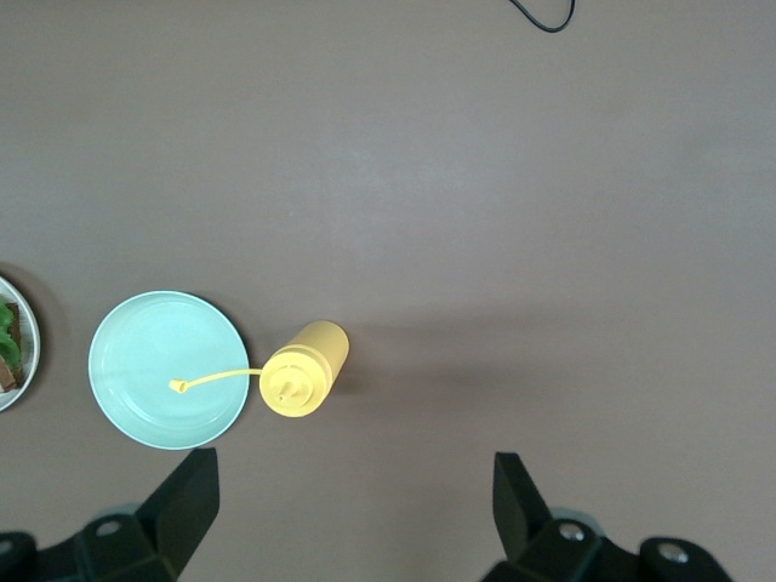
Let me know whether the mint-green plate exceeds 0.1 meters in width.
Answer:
Yep
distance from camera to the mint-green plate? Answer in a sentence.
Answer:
In this image, the depth of the mint-green plate is roughly 0.579 meters.
